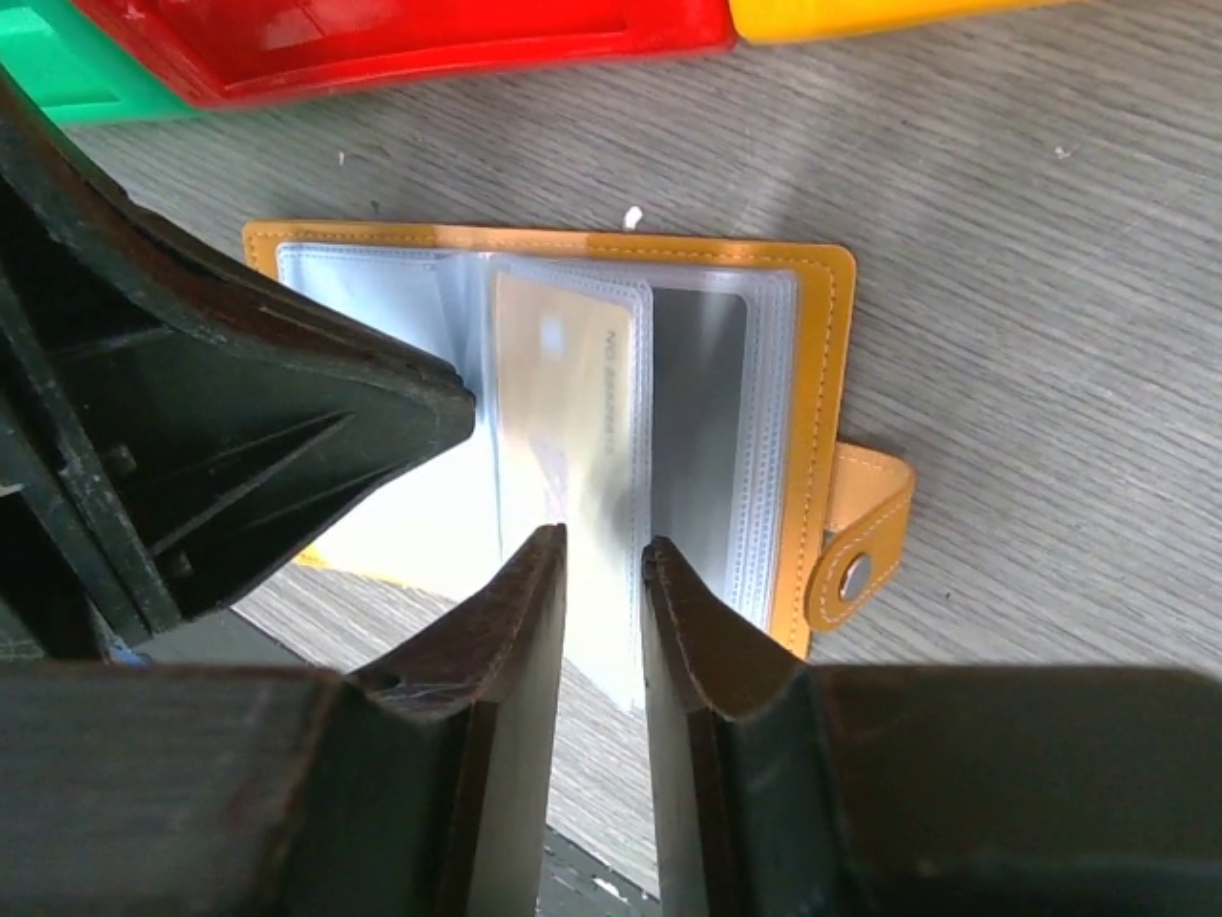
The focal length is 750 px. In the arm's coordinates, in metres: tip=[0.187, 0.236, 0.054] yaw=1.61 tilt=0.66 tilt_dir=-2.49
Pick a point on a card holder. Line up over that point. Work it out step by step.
Card holder: at (787, 516)
Where the gripper would land: (658, 491)
Gap right in the picture ≈ 0.030 m
Gap up in the picture ≈ -0.002 m
Picture right, in the arm's axes = (cos(yaw), sin(yaw)) = (cos(1.61), sin(1.61)) = (-0.039, 0.999)
Picture up, in the arm's axes = (-sin(yaw), cos(yaw)) = (-0.999, -0.039)
Move = gap right × picture right + gap up × picture up = 0.030 × (-0.039, 0.999) + (-0.002) × (-0.999, -0.039) = (0.001, 0.030) m
Target = tip + move = (0.187, 0.236) + (0.001, 0.030) = (0.188, 0.266) m
Distance to move = √(0.001² + 0.030²) = 0.030 m
Already lined up (within 0.02 m)? 0.030 ≥ 0.02, so no
